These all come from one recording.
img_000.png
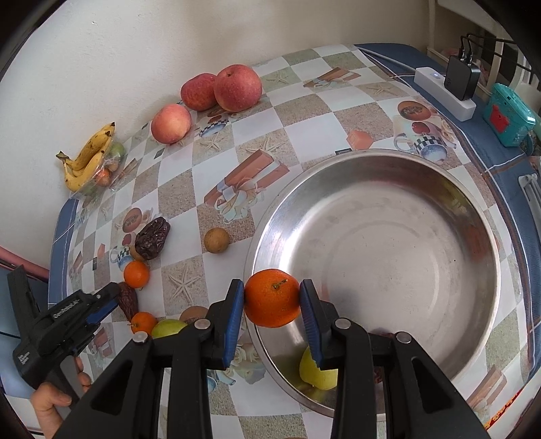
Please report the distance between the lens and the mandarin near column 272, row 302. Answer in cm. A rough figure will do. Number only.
11
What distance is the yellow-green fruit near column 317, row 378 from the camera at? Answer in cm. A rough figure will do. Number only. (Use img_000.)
11
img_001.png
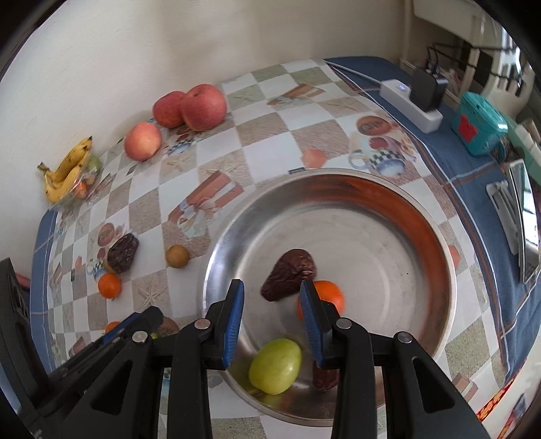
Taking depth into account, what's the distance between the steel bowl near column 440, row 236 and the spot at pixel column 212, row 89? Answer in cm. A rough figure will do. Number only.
34
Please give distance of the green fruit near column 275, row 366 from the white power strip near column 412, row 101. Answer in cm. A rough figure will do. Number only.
38
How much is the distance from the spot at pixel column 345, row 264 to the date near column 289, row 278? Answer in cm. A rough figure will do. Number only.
6
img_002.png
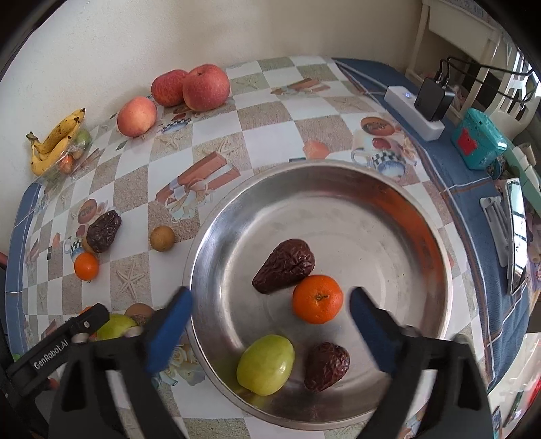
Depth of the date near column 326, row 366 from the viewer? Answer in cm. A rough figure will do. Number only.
12
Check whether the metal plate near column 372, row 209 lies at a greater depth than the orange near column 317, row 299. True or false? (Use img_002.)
true
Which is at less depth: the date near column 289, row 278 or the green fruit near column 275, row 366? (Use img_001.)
green fruit
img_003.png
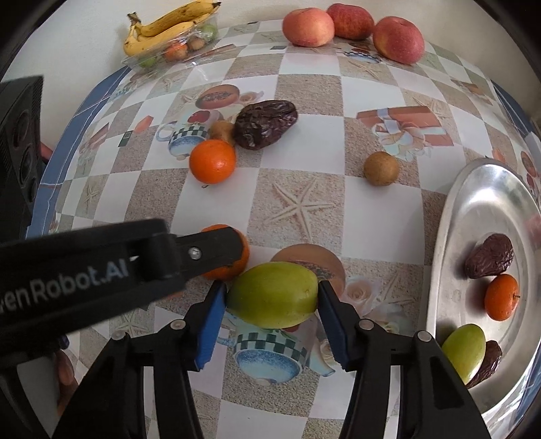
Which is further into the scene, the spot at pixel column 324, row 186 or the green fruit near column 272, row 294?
spot at pixel column 324, row 186
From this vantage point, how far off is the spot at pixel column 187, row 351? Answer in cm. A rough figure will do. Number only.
6
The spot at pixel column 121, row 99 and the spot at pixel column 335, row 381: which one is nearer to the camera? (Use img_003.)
spot at pixel column 335, row 381
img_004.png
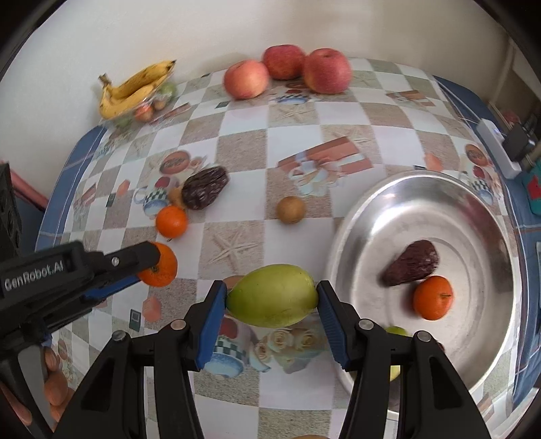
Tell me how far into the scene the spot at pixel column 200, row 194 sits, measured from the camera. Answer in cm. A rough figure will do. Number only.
19
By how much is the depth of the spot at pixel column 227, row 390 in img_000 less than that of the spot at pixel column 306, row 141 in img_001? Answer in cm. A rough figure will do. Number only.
8
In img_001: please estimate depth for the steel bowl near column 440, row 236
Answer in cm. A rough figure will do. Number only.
14
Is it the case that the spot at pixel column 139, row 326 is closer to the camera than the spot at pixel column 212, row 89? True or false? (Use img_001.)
true
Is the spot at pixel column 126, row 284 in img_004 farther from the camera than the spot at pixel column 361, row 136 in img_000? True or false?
false
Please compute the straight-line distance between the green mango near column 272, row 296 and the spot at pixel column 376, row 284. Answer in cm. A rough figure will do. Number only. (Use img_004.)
11
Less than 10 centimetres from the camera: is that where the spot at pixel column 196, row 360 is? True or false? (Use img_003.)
true
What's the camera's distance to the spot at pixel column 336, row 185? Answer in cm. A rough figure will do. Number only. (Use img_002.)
19
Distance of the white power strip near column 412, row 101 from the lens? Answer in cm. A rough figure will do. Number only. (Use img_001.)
21
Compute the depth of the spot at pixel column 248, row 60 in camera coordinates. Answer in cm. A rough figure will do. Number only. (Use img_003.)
19
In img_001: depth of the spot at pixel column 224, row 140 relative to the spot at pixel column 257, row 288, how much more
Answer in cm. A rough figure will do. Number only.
8
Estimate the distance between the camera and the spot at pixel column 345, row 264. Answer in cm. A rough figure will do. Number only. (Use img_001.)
18
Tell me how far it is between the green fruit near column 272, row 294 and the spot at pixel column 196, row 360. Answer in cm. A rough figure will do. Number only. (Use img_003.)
5
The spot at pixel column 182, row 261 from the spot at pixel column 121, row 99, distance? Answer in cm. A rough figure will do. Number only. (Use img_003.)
38
